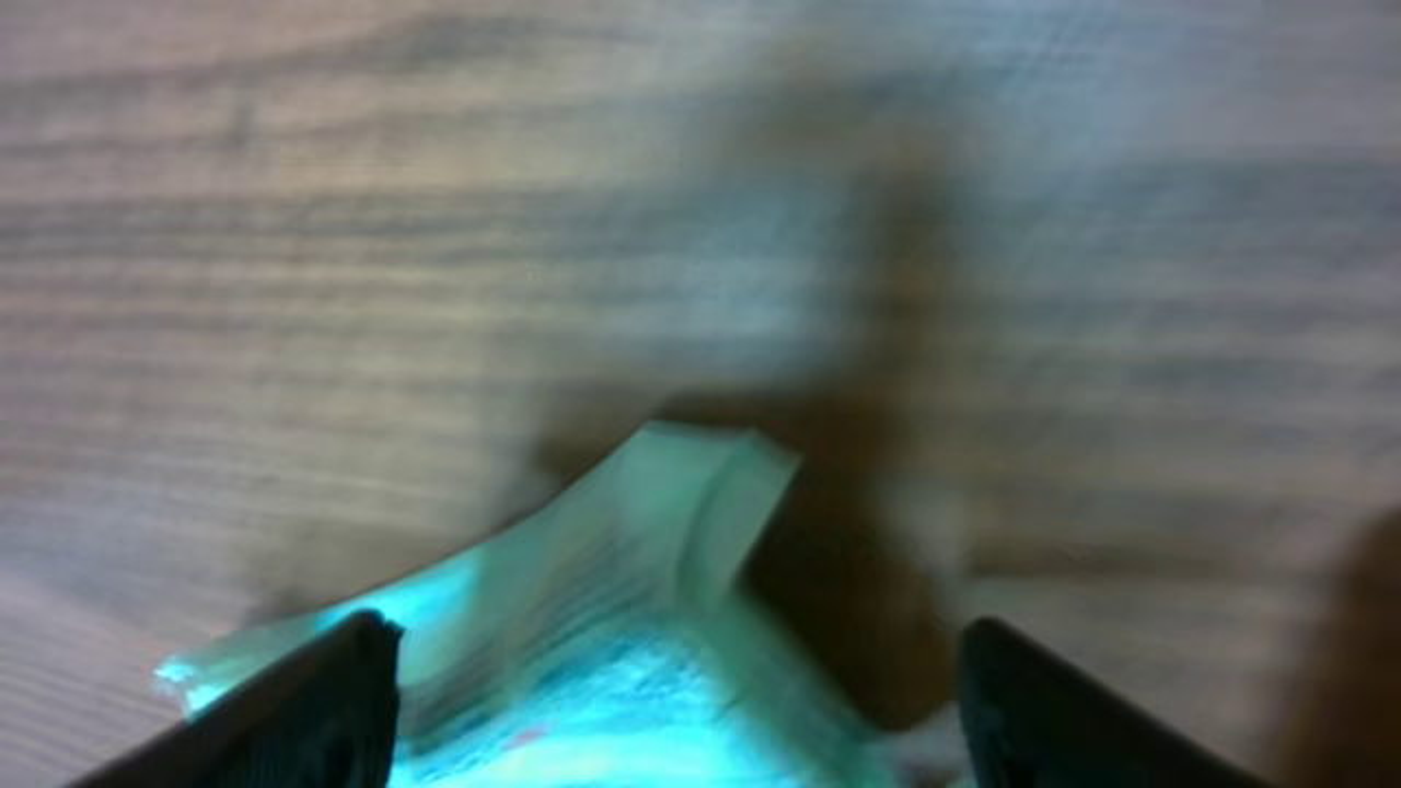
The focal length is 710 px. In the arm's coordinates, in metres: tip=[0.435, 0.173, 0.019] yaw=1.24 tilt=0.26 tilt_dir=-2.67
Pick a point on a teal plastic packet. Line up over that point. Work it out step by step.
Teal plastic packet: at (600, 670)
Where the gripper would land: (693, 650)
Offset right in the image ~ -0.012 m
Offset up in the image ~ -0.004 m
Image right, in the arm's axes = (cos(yaw), sin(yaw)) = (cos(1.24), sin(1.24)) = (0.325, 0.946)
Image up, in the arm's axes = (-sin(yaw), cos(yaw)) = (-0.946, 0.325)
Move = offset right * image right + offset up * image up = -0.012 * (0.325, 0.946) + (-0.004) * (-0.946, 0.325) = (0.000, -0.013) m
New position = tip + move = (0.435, 0.173) + (0.000, -0.013) = (0.435, 0.160) m
Distance to move = sqrt(0.000**2 + (-0.013)**2) = 0.013 m
Lined up to begin with (within 0.02 m)? 0.013 < 0.02, so yes
